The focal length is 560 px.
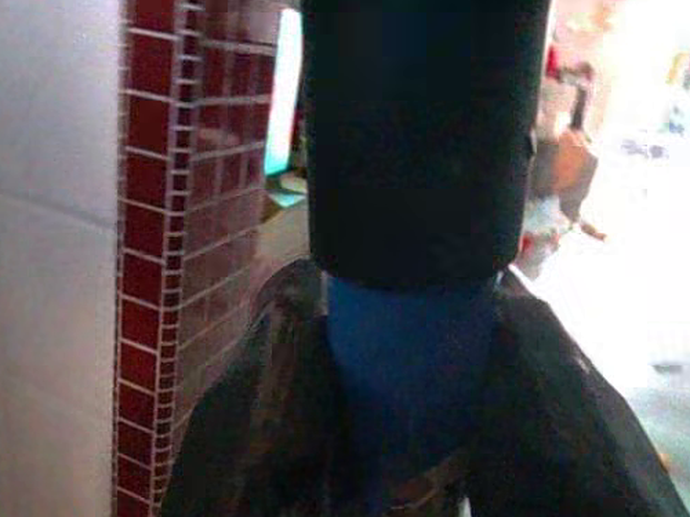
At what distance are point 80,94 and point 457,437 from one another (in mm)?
480

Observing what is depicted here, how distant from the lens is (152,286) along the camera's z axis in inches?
19.49

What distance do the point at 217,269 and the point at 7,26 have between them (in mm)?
273

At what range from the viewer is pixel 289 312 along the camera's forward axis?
0.07 m

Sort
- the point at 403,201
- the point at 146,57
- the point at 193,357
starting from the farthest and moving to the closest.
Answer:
the point at 193,357, the point at 146,57, the point at 403,201

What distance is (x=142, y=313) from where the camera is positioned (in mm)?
512

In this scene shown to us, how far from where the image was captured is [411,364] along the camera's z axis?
0.212 feet

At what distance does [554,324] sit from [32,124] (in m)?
0.54

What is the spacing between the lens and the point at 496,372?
0.07 meters

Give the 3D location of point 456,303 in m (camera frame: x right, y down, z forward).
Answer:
(0.012, 0.005, 0.062)

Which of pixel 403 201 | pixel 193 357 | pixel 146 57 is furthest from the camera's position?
pixel 193 357

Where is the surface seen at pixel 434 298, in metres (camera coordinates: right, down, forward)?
(0.010, 0.004, 0.061)

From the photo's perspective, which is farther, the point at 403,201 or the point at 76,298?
the point at 76,298

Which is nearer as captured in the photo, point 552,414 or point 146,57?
point 552,414

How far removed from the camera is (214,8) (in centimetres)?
41.6

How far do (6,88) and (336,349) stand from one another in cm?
54.3

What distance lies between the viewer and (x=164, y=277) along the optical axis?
487 mm

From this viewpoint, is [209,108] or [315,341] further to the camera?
[209,108]

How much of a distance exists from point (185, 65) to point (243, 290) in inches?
10.71

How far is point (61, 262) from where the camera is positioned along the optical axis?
0.54 meters

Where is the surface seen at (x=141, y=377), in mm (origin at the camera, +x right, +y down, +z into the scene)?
(-196, 114, 542)

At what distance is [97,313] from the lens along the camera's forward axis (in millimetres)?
547
